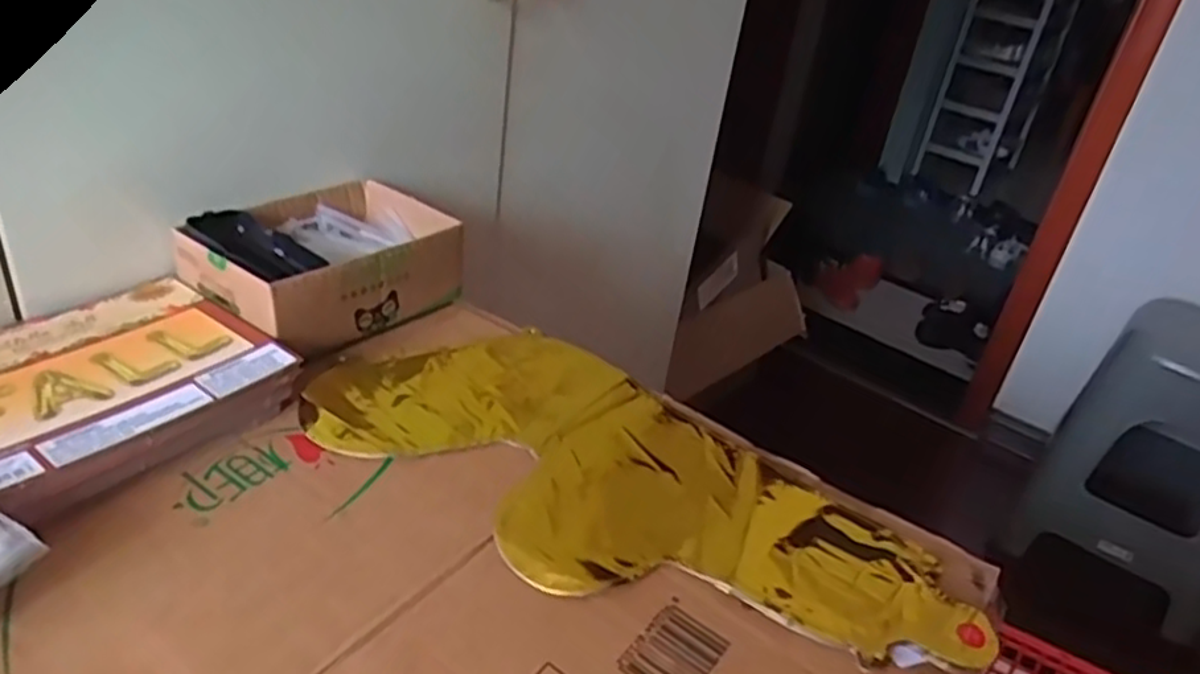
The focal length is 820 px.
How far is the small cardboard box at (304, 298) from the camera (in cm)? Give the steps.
Edge pixels: (200, 292), (461, 221)
Real span ≈ 21.4 cm
Span in pixels = √((461 − 200)² + (292 − 221)²) = 270 px
Distance = focal length × real span ÷ span in pixels = 820 × 21.4 ÷ 270 = 65.0 cm
